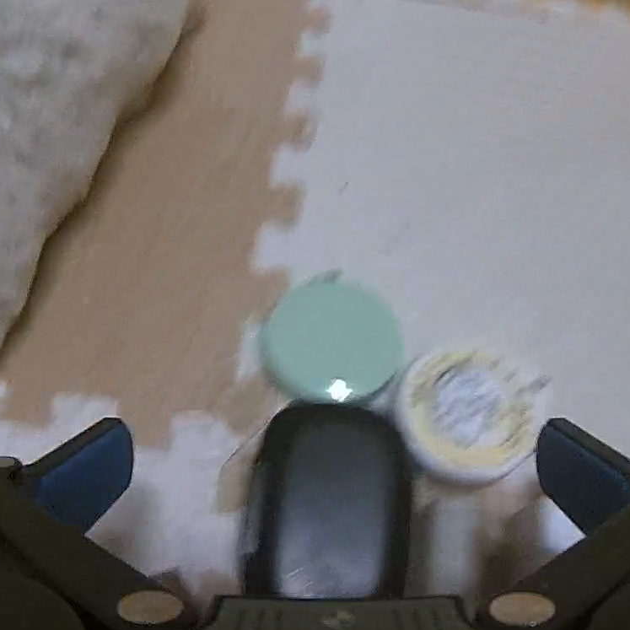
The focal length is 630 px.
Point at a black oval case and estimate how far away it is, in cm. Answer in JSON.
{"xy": [325, 498], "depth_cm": 17.5}
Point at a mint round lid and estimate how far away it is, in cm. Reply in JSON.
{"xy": [333, 350], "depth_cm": 22.2}
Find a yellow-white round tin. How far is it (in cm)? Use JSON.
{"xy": [468, 413], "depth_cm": 20.7}
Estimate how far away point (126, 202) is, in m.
0.265
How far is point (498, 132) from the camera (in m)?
0.307
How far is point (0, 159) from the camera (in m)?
0.184
